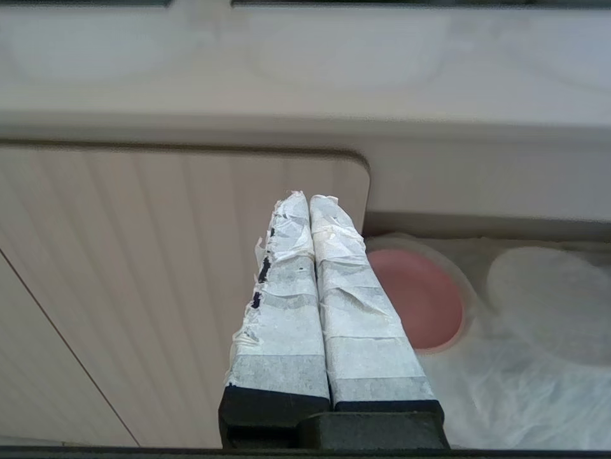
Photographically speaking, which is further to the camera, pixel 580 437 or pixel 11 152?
pixel 580 437

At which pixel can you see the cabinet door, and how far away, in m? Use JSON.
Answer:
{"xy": [121, 287], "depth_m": 0.488}

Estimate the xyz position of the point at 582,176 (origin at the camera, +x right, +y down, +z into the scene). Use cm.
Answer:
(23.6, -4.5, 37.1)

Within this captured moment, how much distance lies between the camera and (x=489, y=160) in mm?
360

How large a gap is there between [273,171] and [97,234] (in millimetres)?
212

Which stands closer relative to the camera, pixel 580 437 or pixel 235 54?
pixel 235 54

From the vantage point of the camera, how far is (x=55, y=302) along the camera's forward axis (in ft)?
1.705

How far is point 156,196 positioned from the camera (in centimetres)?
38.4

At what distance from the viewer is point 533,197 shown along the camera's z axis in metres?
0.392

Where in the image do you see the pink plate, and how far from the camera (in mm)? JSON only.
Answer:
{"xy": [416, 299], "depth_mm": 739}

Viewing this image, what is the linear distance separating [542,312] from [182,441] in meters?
0.746

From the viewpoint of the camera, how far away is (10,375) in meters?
0.699

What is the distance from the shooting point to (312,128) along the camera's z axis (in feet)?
1.094

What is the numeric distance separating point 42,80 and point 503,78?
1.379ft

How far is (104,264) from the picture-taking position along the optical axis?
46.0 cm

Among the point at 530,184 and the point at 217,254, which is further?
the point at 217,254

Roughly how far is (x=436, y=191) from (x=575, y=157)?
0.110m

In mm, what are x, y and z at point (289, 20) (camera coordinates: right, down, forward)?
(-20, -245, 487)

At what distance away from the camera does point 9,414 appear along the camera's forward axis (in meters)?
0.839
